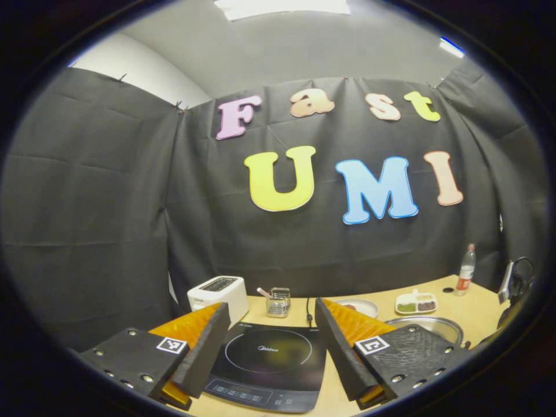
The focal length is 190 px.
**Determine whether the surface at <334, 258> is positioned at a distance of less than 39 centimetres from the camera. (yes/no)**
No

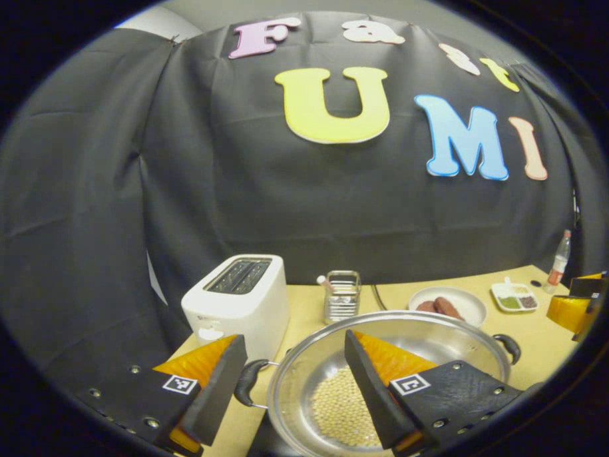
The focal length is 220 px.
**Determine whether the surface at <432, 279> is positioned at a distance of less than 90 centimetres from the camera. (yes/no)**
Yes

